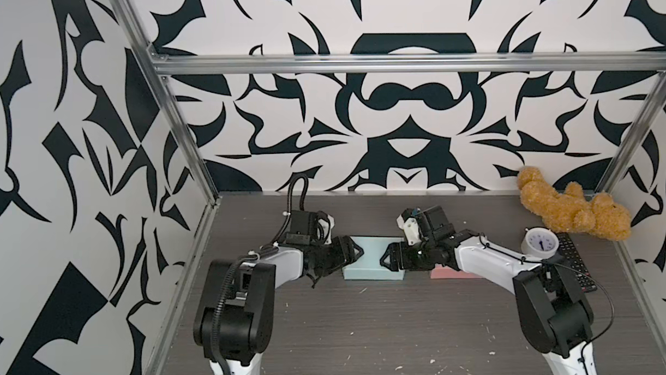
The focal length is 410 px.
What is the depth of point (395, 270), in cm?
95.6
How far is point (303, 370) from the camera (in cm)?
90.2
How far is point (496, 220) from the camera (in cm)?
118.1
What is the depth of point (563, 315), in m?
0.62
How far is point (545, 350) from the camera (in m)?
0.62
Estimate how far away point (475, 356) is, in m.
0.93
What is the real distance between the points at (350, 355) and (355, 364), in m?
0.02
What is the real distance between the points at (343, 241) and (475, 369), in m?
0.41
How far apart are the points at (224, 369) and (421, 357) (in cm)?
45.8
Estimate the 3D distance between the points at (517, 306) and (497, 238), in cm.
47.9
